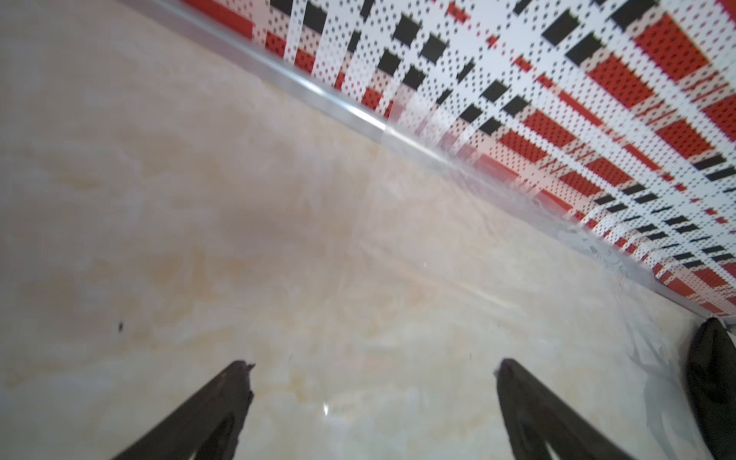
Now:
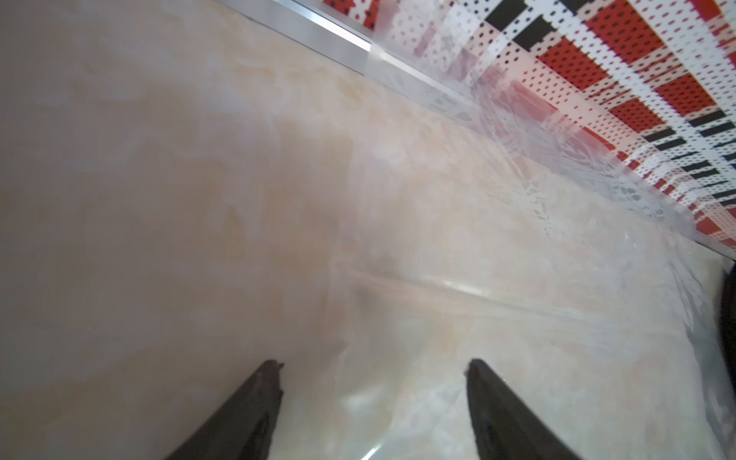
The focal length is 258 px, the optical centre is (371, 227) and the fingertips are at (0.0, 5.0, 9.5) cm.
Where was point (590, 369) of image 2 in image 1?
[531, 352]
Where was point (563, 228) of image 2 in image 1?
[516, 254]
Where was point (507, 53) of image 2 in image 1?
[476, 136]
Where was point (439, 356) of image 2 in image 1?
[412, 305]
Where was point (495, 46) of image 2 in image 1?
[467, 132]
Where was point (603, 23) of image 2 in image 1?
[533, 123]
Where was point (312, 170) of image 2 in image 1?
[347, 188]
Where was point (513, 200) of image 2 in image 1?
[476, 228]
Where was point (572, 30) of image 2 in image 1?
[515, 125]
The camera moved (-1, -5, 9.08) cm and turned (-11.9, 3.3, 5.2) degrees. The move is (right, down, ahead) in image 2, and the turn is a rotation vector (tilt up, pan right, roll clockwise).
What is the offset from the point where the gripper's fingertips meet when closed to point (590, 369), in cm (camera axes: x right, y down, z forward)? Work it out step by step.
Match in image 1: (531, 352)
Lens distortion: small
Without the rotation = (531, 352) rotated by (11.9, -3.3, -5.2) degrees = (509, 276)
Parallax in y = 276 - 369 = -93 px
Pixels from centre = 276 - 227 = 49 px
Depth = (focal length · move down - pixels from centre · move ahead) / parallax = (258 · (-5) - 49 · 9.08) / (-93) = (-1290 - 444.92) / (-93) = -1734.92 / (-93) = 18.7 cm
Right of the camera ≈ 16.0 cm
Down from the camera ≈ 9.7 cm
Offset = (right, down, depth) - fingertips = (16.0, 9.7, 18.7) - (0.0, 5.0, 9.5) = (16.0, 4.7, 9.2) cm
Would closing now pinch that exact spot? no
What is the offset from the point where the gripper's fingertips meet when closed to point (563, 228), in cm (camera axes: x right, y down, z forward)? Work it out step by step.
Match in image 1: (516, 254)
Lens distortion: small
Without the rotation = (516, 254) rotated by (11.9, -3.3, -5.2) degrees = (497, 188)
Parallax in x = 497 - 563 = -66 px
Pixels from centre = 497 - 371 = 126 px
Depth = (focal length · move right - pixels from centre · move ahead) / parallax = (258 · (-1) - 126 · 9.08) / (-66) = (-258 - 1144.08) / (-66) = -1402.08 / (-66) = 21.2 cm
Right of the camera = (x - centre x) · depth / focal length = (563 - 371) · 21.2 / 258 = 15.8 cm
Down from the camera = (y - centre y) · depth / focal length = (228 - 227) · 21.2 / 258 = 0.1 cm
Offset = (right, down, depth) - fingertips = (15.8, 0.1, 21.2) - (0.0, 5.0, 9.5) = (15.8, -4.9, 11.7) cm
Would closing now pinch that exact spot? no
